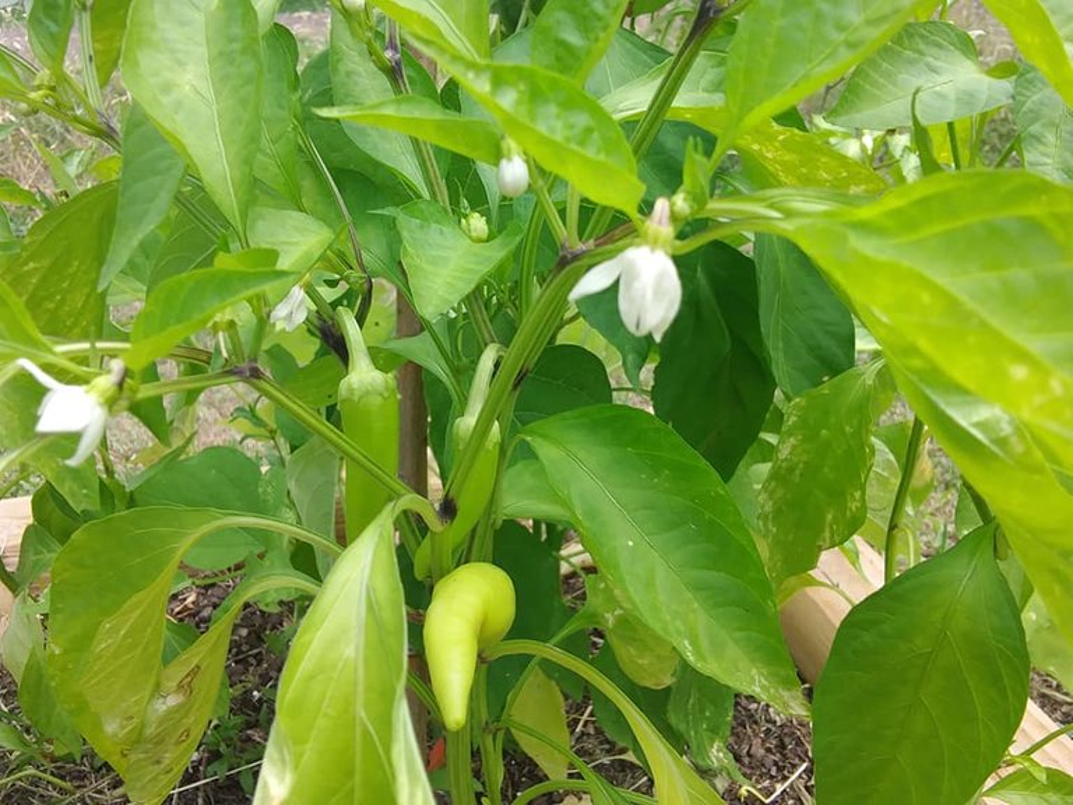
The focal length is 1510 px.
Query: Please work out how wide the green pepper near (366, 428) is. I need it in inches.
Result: 0.5
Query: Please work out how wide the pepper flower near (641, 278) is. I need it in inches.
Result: 0.7
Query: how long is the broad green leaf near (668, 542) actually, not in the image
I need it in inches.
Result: 3.7
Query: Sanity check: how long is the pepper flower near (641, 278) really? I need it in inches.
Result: 1.1
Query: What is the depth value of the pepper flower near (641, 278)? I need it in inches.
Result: 12.0
